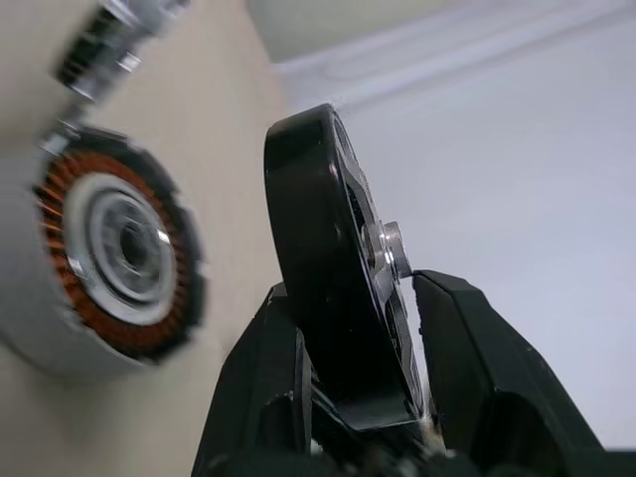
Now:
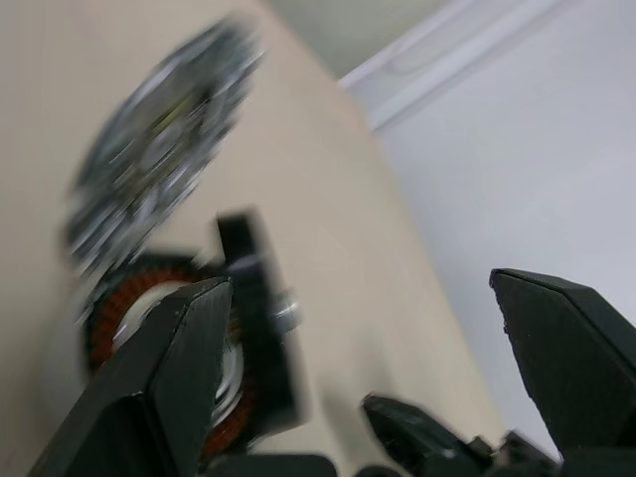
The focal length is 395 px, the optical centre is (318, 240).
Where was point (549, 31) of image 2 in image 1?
[460, 83]
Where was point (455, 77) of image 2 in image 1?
[377, 97]
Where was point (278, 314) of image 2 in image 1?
moved
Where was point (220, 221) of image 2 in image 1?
moved
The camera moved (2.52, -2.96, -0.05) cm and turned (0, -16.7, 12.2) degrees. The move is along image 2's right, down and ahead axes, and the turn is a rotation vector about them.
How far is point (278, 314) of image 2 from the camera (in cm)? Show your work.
Same point in image 1: it moved, so can't triangulate
Depth ≈ 13.5 cm
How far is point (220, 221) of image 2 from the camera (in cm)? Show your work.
Same point in image 1: it moved, so can't triangulate
Depth ≈ 14.5 cm
